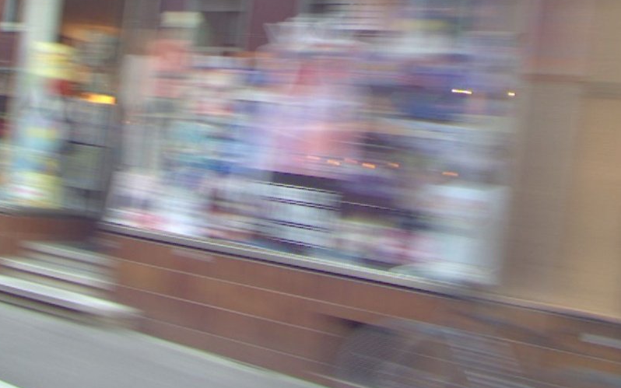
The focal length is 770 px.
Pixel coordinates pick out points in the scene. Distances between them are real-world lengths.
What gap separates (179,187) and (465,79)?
7.78 feet

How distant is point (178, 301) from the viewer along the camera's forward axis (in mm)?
5922

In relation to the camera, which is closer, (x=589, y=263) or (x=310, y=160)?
(x=589, y=263)

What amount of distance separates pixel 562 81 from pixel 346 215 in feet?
6.04

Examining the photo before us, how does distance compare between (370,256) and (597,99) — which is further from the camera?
(370,256)

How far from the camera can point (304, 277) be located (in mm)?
5478

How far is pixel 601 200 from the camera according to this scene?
190 inches

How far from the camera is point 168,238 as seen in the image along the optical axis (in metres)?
5.95

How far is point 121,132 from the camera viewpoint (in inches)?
308

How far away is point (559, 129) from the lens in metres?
4.92

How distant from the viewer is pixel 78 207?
7961 mm

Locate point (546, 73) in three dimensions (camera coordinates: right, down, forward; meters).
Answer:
(1.26, -0.63, 4.33)

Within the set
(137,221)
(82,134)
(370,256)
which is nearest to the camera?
(370,256)

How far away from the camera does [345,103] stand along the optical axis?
5.59m

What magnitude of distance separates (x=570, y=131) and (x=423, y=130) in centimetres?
123

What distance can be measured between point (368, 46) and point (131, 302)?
8.92 feet

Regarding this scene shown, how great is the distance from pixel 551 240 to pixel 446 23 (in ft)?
6.03

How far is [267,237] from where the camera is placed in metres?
5.72

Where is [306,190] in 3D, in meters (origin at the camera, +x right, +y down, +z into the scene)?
(-0.04, -0.03, 5.65)

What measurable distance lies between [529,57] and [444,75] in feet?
3.03

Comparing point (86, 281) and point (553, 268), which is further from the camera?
point (86, 281)

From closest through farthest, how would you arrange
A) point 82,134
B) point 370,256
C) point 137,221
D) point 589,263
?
1. point 589,263
2. point 370,256
3. point 137,221
4. point 82,134

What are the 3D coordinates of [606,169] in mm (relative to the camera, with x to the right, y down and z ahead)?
(1744, -141, 4828)
